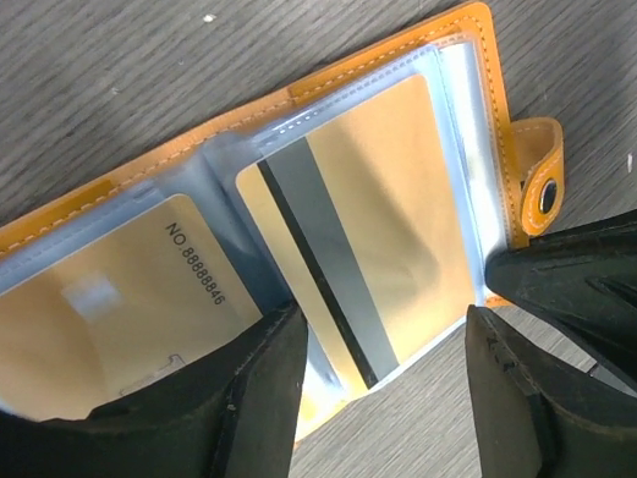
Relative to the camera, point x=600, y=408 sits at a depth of 7 cm.
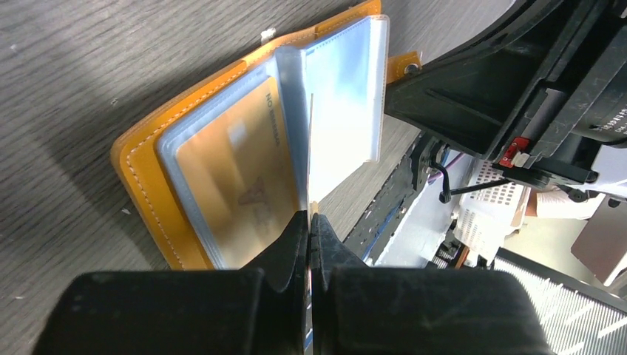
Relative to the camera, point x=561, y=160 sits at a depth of 32 cm.
